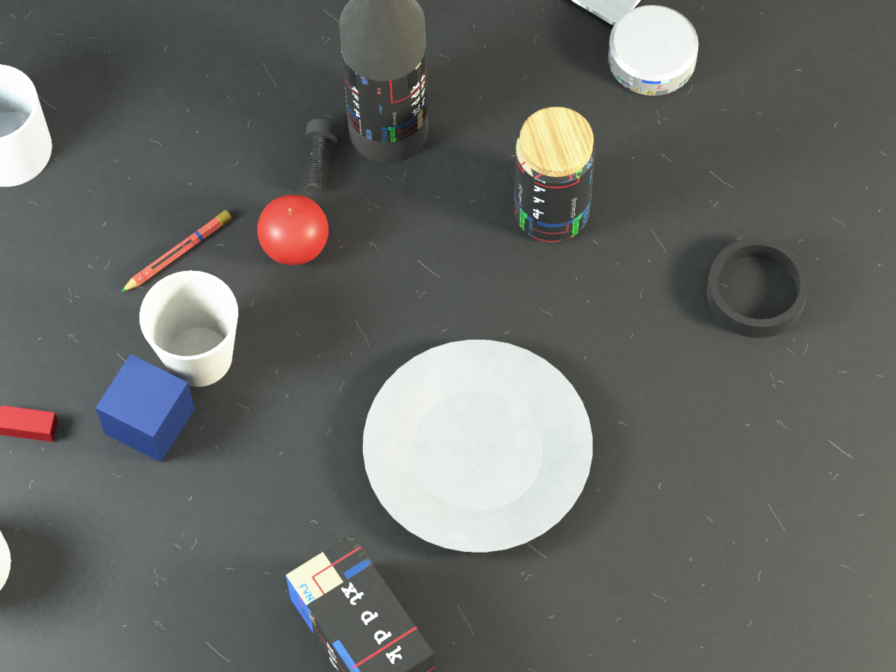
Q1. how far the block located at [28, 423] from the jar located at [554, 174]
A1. Taking depth into account, the block located at [28, 423] and the jar located at [554, 174] are 0.52 meters apart.

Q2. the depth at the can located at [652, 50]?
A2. The distance from the camera to the can located at [652, 50] is 2.28 meters.

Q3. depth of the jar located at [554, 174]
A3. The camera is separated from the jar located at [554, 174] by 2.11 meters.

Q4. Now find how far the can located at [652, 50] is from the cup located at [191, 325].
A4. The vector from the cup located at [191, 325] to the can located at [652, 50] has a length of 0.51 meters.

